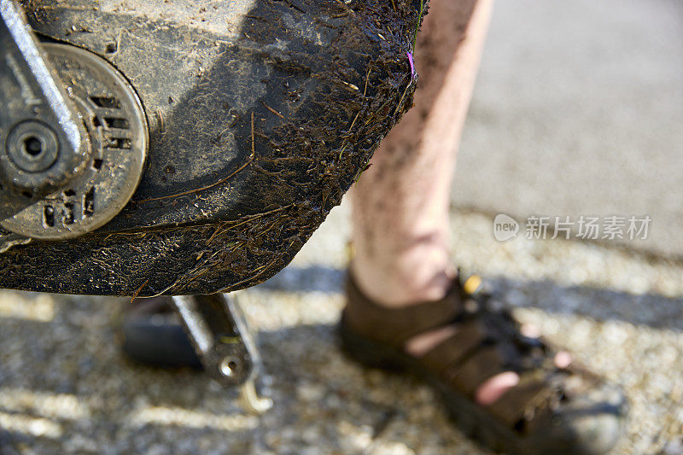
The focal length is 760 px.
Not the length, the width: how wide is the brown sandal at (483,357)? Answer in millimeters. Leave out the unit.

99

